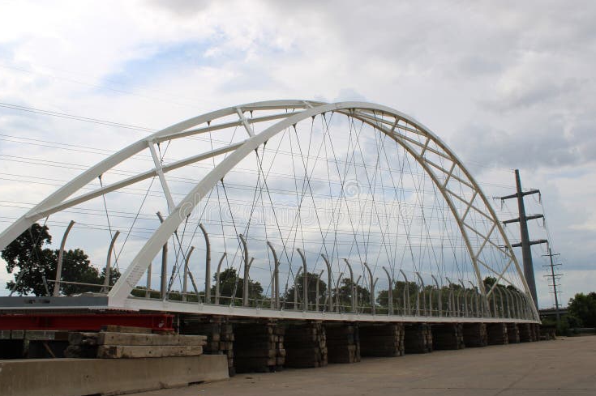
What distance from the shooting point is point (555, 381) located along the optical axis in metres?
14.8

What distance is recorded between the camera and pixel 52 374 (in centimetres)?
1108

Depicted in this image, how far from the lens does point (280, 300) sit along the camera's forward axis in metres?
23.0

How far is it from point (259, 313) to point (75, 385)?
400 inches

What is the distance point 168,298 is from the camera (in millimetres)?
17895

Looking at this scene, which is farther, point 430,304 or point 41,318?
point 430,304

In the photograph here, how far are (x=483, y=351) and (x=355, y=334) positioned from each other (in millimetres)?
14092

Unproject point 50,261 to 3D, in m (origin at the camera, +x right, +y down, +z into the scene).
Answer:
(-17.92, 4.58, 43.11)

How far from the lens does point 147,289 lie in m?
17.8

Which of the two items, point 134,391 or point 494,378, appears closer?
point 134,391

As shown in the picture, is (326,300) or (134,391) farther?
(326,300)

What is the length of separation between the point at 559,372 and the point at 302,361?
10.9m

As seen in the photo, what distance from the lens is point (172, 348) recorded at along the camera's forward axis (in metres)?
14.8

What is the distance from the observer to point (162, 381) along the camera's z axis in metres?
14.2

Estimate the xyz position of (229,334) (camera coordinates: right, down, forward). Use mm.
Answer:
(-2274, 4576, 19812)

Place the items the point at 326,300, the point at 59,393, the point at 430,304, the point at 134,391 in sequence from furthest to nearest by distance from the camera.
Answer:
the point at 430,304
the point at 326,300
the point at 134,391
the point at 59,393

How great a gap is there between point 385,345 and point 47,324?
888 inches

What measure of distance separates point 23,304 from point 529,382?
13.2 meters

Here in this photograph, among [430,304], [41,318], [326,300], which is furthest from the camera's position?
[430,304]

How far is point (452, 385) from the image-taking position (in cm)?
1480

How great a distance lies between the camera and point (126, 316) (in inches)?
613

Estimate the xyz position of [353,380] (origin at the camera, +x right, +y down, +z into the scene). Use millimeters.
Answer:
(1682, 5564, 18062)

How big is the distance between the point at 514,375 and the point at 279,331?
9.02 meters
